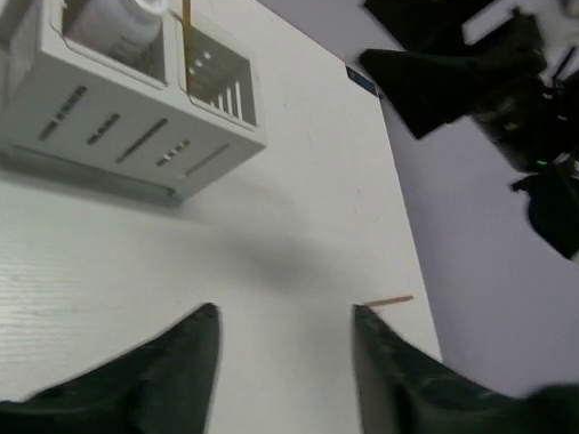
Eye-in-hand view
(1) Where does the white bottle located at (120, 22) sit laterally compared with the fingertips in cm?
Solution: 11.7 cm to the left
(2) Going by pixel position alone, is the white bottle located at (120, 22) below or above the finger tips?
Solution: above
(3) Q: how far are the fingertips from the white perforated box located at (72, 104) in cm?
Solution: 26.3 cm
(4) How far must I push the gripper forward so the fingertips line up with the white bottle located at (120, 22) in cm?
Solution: 23.1 cm
